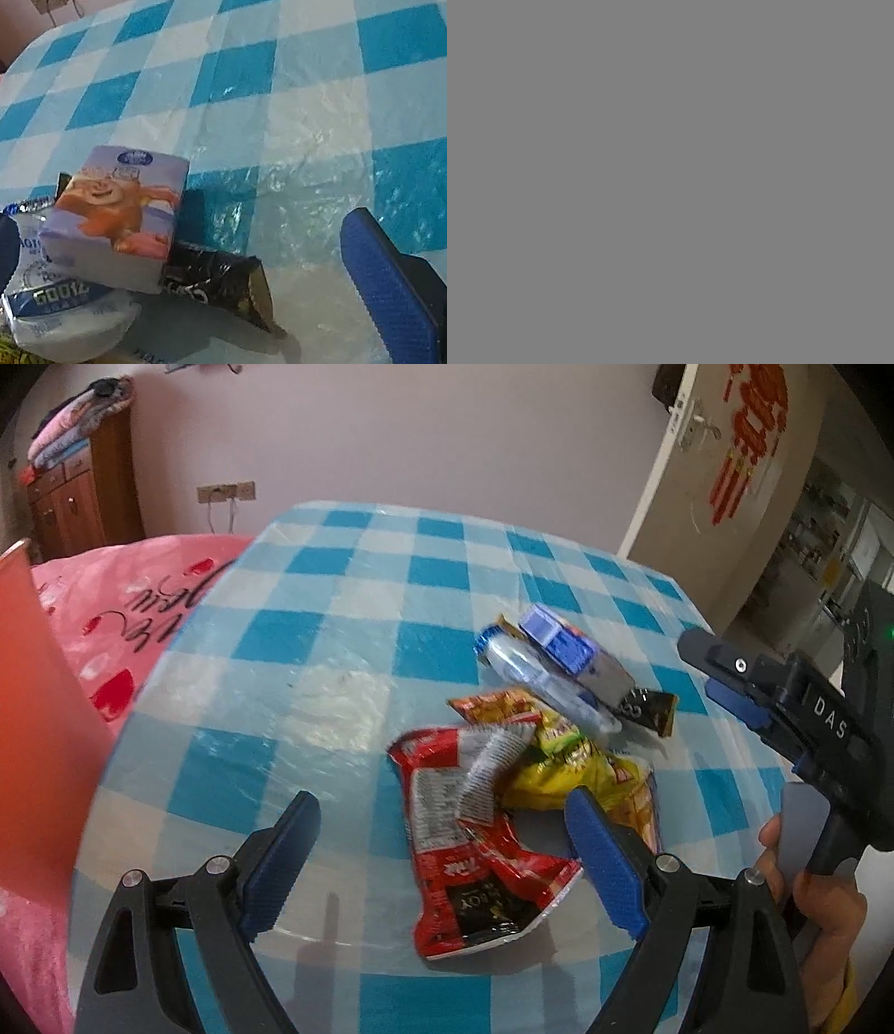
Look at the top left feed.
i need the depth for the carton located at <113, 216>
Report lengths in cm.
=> 16.9 cm.
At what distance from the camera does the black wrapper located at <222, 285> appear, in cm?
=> 15.6 cm.
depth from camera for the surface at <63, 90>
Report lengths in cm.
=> 35.9 cm.
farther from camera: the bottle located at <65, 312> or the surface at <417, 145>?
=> The surface at <417, 145>.
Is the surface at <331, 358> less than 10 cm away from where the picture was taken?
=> No.
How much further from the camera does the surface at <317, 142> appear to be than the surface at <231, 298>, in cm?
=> 5.6 cm.
